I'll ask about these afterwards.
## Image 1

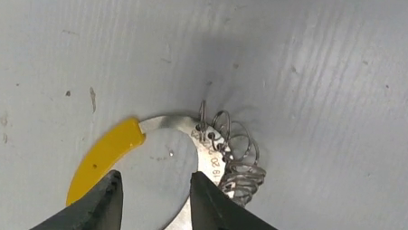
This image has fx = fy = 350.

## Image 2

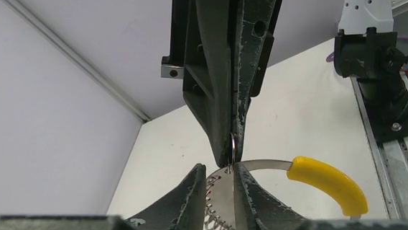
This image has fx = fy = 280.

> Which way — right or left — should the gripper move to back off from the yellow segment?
left
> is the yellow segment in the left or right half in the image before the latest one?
left
